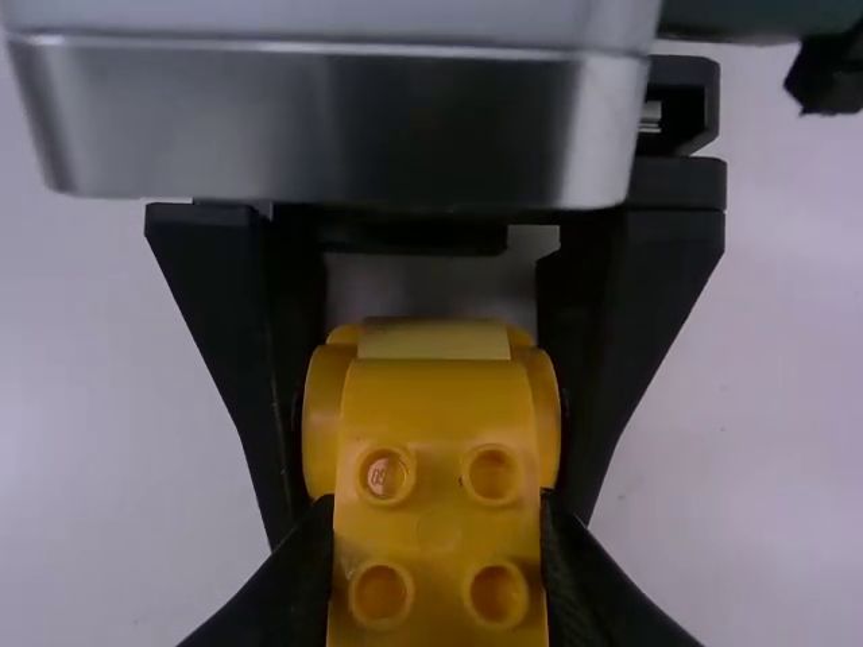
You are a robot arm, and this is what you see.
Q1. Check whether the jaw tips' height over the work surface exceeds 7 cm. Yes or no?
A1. No.

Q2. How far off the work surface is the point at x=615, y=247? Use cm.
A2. About 6.3 cm.

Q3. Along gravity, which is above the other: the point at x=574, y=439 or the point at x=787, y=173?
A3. The point at x=574, y=439.

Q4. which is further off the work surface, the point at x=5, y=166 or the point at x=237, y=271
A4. The point at x=237, y=271.

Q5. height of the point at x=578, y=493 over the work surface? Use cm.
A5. About 3.0 cm.

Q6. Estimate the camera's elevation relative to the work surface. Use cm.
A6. About 13.8 cm.

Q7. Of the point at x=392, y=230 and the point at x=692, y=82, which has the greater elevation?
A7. The point at x=692, y=82.

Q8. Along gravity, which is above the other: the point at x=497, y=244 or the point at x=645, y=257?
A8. The point at x=645, y=257.

